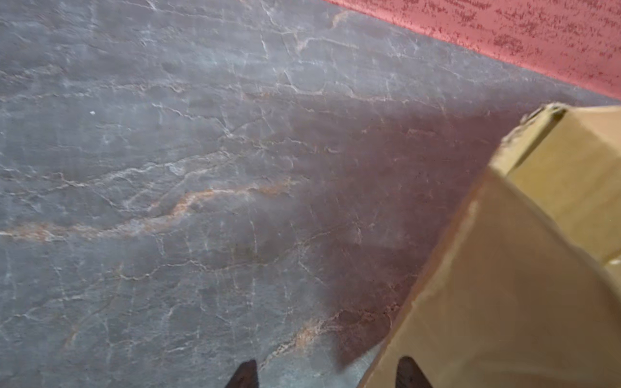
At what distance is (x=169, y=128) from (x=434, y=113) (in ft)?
0.855

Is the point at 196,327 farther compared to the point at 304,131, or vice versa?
the point at 304,131

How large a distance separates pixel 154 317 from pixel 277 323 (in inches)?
2.74

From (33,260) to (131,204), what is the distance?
0.054 meters

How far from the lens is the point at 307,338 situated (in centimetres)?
20.5

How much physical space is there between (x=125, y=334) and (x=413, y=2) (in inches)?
17.51

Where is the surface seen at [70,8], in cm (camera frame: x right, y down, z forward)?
(-19.4, -14.1, 27.3)

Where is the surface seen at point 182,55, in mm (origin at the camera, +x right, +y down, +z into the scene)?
(-109, -111, 283)

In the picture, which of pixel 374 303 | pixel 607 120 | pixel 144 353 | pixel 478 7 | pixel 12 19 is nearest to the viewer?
pixel 607 120

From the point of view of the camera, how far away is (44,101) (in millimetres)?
230

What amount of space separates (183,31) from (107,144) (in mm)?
128

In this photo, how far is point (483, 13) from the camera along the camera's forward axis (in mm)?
418

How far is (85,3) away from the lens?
0.917 feet

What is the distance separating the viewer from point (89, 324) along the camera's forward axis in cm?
17.9

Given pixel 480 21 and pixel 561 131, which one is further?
pixel 480 21

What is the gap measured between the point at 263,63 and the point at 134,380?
0.248 m

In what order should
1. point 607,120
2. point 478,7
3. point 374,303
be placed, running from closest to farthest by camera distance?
point 607,120
point 374,303
point 478,7

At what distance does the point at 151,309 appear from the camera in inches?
7.47

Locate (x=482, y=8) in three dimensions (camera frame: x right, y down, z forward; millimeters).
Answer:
(227, -227, 413)

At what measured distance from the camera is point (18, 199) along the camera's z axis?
19.8 centimetres

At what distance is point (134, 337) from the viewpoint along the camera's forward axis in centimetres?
18.2

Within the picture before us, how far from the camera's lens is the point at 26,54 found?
24.3cm
